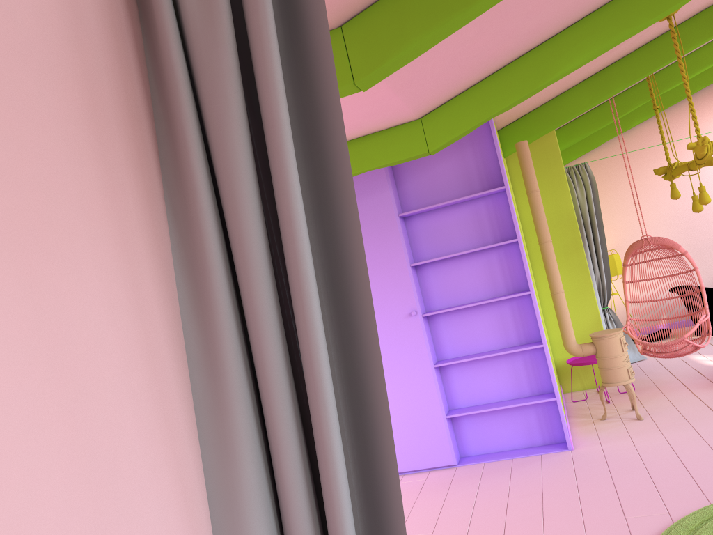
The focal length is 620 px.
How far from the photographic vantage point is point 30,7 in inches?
36.0

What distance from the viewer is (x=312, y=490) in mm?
1068

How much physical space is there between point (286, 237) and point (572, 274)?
6831 millimetres

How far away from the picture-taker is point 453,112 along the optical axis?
4.68 m

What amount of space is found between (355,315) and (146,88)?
0.58 m

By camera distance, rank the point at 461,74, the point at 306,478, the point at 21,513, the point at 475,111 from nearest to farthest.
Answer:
the point at 21,513
the point at 306,478
the point at 461,74
the point at 475,111

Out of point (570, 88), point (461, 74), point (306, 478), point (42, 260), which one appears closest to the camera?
point (42, 260)

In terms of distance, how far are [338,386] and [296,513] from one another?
0.77 ft

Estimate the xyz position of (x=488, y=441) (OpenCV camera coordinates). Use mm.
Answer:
(1222, 1543, 5718)

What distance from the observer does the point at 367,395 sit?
1092mm

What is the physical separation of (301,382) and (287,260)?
0.29 m

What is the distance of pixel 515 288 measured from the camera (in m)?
5.60

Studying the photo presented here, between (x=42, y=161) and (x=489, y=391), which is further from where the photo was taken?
(x=489, y=391)

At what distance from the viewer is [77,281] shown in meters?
0.88

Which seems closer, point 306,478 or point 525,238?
point 306,478

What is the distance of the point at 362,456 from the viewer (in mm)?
1138

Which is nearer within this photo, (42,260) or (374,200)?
(42,260)

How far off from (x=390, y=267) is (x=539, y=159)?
9.37 ft

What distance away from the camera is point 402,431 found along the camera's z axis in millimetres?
5684

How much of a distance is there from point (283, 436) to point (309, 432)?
0.17 metres

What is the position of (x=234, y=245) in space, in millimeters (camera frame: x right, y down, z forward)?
(-209, -50, 1061)

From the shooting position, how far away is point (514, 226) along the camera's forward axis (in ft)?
18.3

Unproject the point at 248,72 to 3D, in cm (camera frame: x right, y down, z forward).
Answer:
(-21, -39, 120)
